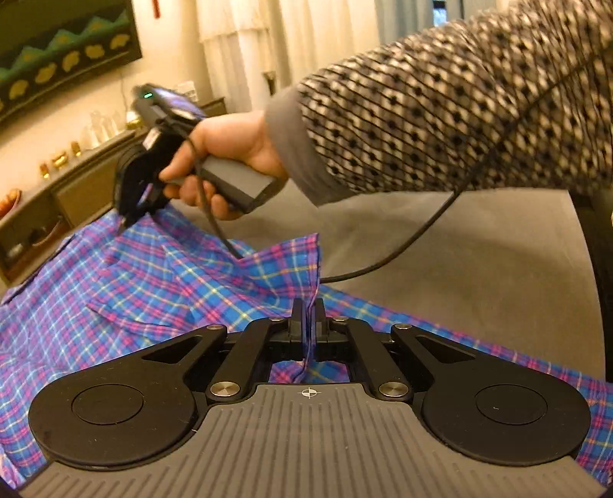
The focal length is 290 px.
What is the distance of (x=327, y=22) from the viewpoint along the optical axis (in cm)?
151.8

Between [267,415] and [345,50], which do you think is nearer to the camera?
[267,415]

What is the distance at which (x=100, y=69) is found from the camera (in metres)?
1.111

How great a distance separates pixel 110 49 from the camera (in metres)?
1.096

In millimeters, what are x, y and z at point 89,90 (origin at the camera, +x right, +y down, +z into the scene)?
(-1352, -960, 1164)

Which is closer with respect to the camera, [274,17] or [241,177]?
[241,177]

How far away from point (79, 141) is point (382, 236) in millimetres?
1867

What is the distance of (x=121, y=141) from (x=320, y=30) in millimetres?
1458

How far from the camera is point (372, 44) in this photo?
1.513 m

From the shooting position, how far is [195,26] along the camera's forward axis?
1606 millimetres

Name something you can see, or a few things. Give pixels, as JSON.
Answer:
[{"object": "black cable", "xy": [398, 251]}, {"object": "patterned sleeve", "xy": [440, 115]}, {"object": "shirt", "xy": [161, 291]}]

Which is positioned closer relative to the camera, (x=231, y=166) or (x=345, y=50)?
(x=231, y=166)

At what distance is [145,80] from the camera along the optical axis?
147.2 cm

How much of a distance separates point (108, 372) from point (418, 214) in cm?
26.4

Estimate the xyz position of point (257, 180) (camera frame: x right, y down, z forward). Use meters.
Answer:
(-0.044, -0.056, 0.231)

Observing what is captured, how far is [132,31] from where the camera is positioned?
1156 mm

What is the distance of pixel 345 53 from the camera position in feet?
5.377

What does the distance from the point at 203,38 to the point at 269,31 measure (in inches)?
19.75
